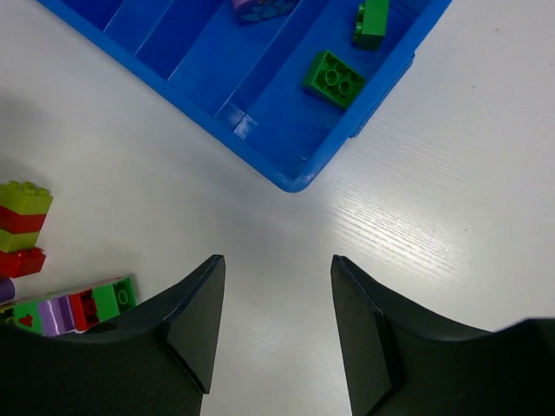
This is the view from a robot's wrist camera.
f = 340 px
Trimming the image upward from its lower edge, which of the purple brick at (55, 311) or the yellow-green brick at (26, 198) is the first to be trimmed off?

the purple brick

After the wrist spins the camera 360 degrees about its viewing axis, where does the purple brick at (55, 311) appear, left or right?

left

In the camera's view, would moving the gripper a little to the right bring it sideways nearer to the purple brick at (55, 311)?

no

